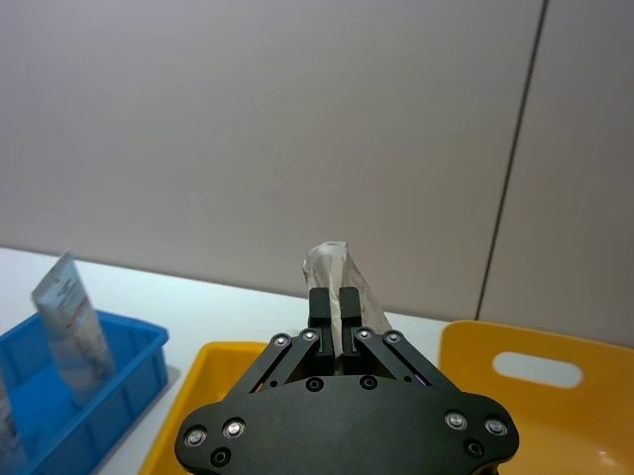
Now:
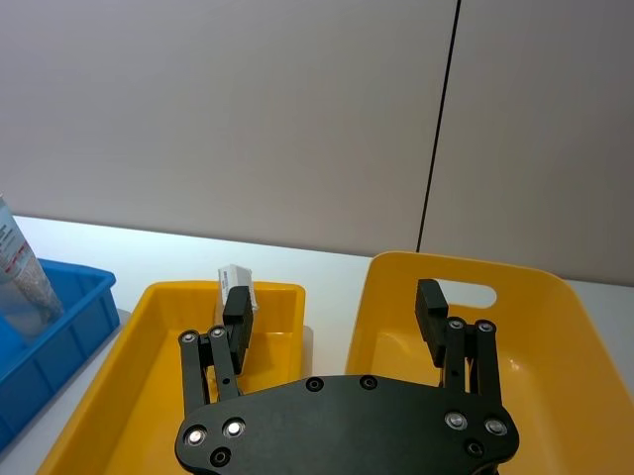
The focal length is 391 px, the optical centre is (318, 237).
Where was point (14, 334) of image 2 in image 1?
[64, 388]
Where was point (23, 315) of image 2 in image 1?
[77, 371]
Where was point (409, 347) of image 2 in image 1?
hidden
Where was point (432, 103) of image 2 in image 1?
[502, 162]
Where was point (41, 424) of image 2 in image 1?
out of view
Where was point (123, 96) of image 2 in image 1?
[186, 149]
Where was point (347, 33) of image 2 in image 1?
[414, 92]
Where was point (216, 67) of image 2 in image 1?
[279, 124]
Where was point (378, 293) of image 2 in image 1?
[448, 365]
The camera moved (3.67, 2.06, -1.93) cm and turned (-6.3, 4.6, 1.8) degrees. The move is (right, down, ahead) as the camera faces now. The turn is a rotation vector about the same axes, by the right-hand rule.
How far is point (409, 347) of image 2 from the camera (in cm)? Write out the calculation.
Same point in image 1: hidden, so can't triangulate
Depth by eye ≈ 47.1 cm
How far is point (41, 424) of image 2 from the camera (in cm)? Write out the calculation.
Same point in image 1: out of view, so can't triangulate
Depth by eye ≈ 37.8 cm
